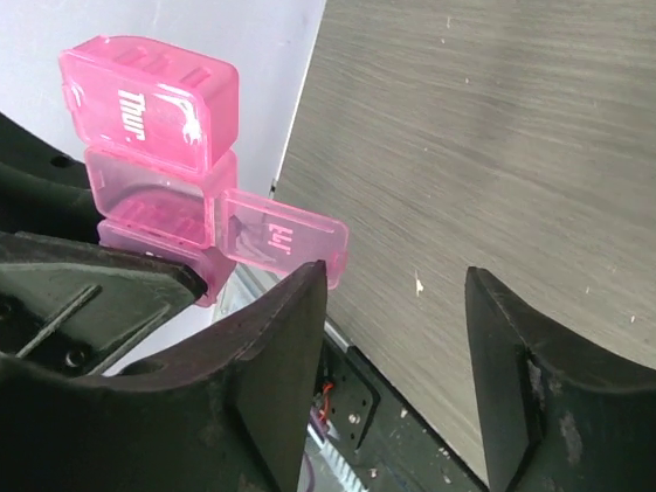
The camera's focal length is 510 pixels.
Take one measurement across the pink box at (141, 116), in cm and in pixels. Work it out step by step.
True size: about 3.3 cm
Edge pixels: (128, 158), (165, 44)
Apparent size = sqrt((165 - 128)^2 + (158 - 44)^2) = 120 px
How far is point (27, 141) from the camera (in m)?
0.201
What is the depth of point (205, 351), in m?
0.084
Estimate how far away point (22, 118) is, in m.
0.569
